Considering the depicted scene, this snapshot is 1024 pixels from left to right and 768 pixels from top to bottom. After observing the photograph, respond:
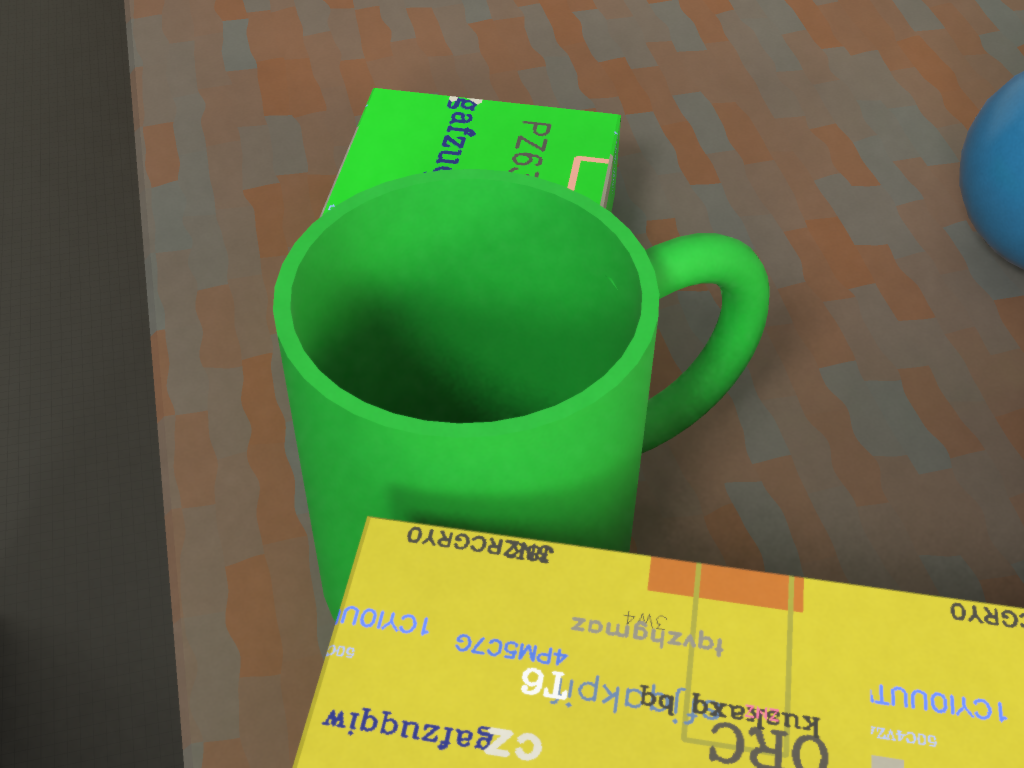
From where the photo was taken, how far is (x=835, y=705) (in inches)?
7.44

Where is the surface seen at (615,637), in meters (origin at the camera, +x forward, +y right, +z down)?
(0.196, 0.015, 0.037)

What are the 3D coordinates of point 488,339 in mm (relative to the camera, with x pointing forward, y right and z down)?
(287, -5, -10)

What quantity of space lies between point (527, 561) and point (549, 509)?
26mm

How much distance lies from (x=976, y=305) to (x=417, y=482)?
190 millimetres

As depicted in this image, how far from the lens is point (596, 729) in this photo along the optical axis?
0.611 feet

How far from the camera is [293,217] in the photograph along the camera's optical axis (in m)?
0.369

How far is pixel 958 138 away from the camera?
39.5 centimetres

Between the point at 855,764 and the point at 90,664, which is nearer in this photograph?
the point at 855,764

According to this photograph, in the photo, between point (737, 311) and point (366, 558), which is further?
point (737, 311)

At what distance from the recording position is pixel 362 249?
257mm

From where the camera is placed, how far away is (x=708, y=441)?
0.316m

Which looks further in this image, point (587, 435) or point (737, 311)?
point (737, 311)

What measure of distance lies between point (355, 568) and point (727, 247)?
10.2 centimetres

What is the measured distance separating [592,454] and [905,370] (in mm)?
136

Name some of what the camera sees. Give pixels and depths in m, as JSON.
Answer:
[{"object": "mug", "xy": [491, 345], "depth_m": 0.288}]

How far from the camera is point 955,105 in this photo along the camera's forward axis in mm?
406

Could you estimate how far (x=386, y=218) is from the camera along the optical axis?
25.6 centimetres
